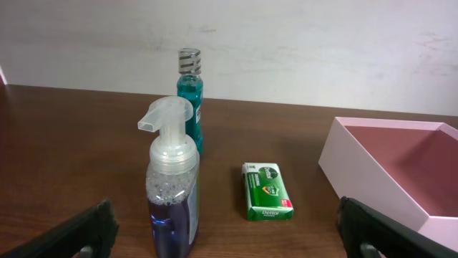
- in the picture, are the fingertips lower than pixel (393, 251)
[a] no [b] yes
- a
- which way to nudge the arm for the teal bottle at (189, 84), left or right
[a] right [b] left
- b
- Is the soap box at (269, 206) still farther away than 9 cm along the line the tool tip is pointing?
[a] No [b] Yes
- b
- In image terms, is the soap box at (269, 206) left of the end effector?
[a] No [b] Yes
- a
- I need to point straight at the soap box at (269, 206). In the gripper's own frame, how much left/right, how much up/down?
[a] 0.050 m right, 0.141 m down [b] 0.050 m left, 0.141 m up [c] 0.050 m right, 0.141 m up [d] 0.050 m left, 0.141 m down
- a
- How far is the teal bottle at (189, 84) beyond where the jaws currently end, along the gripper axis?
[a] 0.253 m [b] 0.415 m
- a
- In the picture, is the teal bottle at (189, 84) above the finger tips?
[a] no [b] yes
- b
